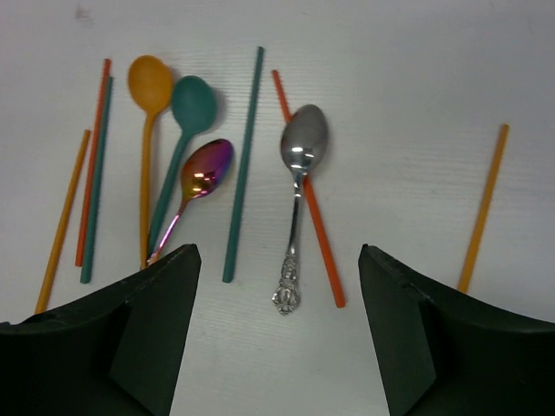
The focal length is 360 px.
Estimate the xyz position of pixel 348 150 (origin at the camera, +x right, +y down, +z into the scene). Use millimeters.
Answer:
(52, -43, 265)

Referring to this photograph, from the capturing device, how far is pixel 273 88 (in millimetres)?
276

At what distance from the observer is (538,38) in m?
0.23

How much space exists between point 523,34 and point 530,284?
0.17 m

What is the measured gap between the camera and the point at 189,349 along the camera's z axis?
0.31 m

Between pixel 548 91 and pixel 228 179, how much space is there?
230 millimetres

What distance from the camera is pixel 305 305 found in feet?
0.92

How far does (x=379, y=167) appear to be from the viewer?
261mm

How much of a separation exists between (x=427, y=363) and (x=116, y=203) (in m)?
0.30

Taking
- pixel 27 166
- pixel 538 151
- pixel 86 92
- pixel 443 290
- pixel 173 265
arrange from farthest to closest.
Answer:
pixel 27 166, pixel 86 92, pixel 538 151, pixel 173 265, pixel 443 290

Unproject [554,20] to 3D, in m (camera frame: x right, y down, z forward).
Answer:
(0.179, -0.121, 0.228)

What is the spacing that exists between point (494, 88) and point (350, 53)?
0.332 ft

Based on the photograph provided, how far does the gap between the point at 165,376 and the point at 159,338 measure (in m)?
0.01

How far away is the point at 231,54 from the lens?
282mm

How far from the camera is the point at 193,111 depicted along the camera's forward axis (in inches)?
10.96

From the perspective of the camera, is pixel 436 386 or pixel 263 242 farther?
pixel 263 242

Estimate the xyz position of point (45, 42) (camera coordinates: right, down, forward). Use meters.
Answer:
(-0.214, -0.152, 0.324)

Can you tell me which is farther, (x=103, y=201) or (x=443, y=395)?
(x=103, y=201)

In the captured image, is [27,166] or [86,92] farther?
[27,166]

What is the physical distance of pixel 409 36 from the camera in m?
0.25

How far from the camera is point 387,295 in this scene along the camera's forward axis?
107mm

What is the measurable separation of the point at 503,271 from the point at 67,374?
0.874ft

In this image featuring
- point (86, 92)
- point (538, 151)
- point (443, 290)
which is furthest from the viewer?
point (86, 92)
